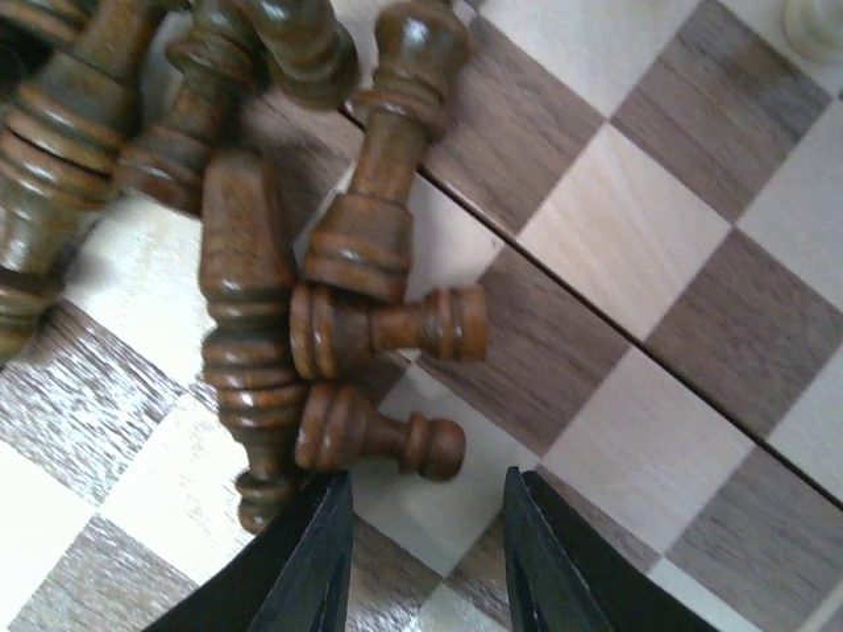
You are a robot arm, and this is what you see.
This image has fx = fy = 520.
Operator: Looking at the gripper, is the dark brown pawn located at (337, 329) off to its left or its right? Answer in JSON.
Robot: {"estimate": "left"}
